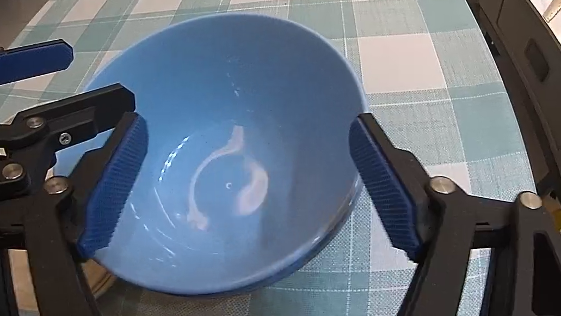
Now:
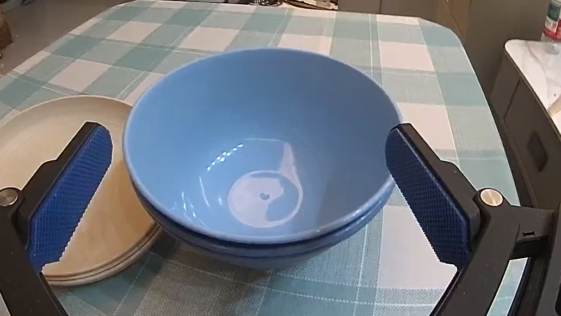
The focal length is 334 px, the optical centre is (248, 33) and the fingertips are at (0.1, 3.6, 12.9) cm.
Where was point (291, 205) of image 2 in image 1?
[260, 190]
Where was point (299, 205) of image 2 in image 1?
[267, 189]
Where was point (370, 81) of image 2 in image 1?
[328, 46]
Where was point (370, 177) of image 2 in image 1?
[342, 152]
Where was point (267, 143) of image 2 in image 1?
[226, 125]
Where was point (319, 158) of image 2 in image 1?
[284, 133]
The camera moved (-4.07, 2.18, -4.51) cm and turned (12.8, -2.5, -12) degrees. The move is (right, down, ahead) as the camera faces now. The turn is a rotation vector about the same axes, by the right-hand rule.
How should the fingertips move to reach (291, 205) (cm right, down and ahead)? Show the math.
Same point in image 1: (260, 190)
Lens distortion: large, but it mostly cancels out here
With the camera's turn undone = (260, 190) rotated by (-12.8, 2.5, 12) degrees = (231, 294)
Shift in y = 294 - 205 = 89 px
Pixels from centre = 294 - 33 = 261 px
Depth = (focal length · move down - pixels from centre · move ahead) / shift = (334 · 2.18 - 261 · (-4.51)) / 89 = (728.12 - (-1177.11)) / 89 = 1905.23 / 89 = 21.4 cm
Right of the camera ≈ 3.1 cm
Down from the camera ≈ 12.2 cm
Offset = (right, down, depth) - fingertips = (3.1, 12.2, 21.4) - (0.1, 3.6, 12.9) = (3.0, 8.6, 8.5) cm
If I closed now, would that point be between the fingertips? no
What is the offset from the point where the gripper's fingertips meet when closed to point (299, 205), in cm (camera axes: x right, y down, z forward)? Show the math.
Same point in image 1: (267, 189)
Lens distortion: large, but it mostly cancels out here
With the camera's turn undone = (267, 189) rotated by (-12.8, 2.5, 12) degrees = (239, 295)
Shift in y = 295 - 205 = 90 px
Pixels from centre = 295 - 33 = 262 px
Depth = (focal length · move down - pixels from centre · move ahead) / shift = (334 · 2.18 - 262 · (-4.51)) / 90 = (728.12 - (-1181.62)) / 90 = 1909.74 / 90 = 21.2 cm
Right of the camera ≈ 3.6 cm
Down from the camera ≈ 12.1 cm
Offset = (right, down, depth) - fingertips = (3.6, 12.1, 21.2) - (0.1, 3.6, 12.9) = (3.5, 8.5, 8.3) cm
If I closed now, would that point be between the fingertips? no
